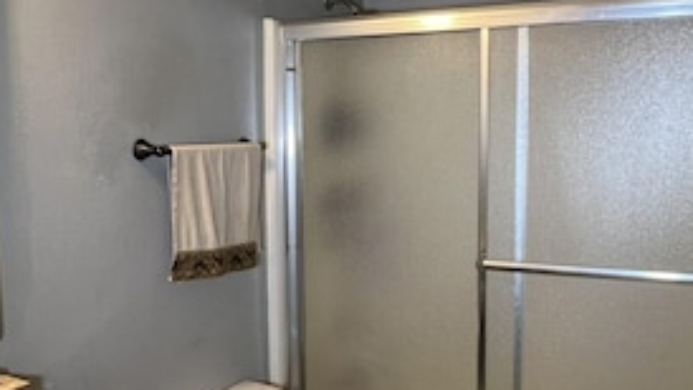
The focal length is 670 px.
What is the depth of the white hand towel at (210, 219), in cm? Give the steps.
Endpoints: (216, 143), (216, 277)
True span ≈ 38.4 cm
Span in pixels = 277 - 143 = 134 px
Depth = focal length × true span / span in pixels = 670 × 38.4 / 134 = 192.0 cm
